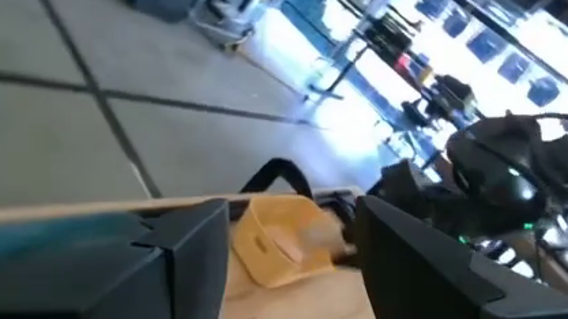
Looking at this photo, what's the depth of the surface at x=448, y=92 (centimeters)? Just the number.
432.1
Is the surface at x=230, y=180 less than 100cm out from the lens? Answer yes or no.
No.
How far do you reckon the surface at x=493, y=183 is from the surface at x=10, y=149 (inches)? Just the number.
64.2
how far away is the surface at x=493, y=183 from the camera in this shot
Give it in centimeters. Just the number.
39.6
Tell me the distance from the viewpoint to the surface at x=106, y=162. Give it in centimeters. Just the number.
182.7
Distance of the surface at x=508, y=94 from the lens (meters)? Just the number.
4.231
